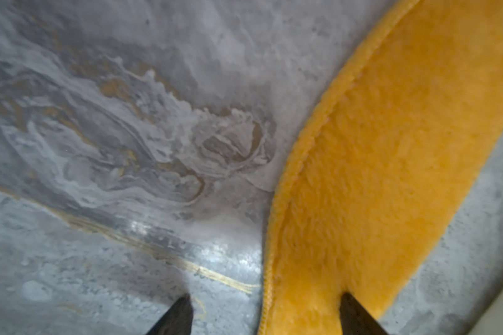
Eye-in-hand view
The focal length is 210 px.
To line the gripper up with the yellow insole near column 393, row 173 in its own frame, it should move 0.048 m to the right and 0.057 m up.
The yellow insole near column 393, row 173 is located 0.075 m from the end effector's fingertips.
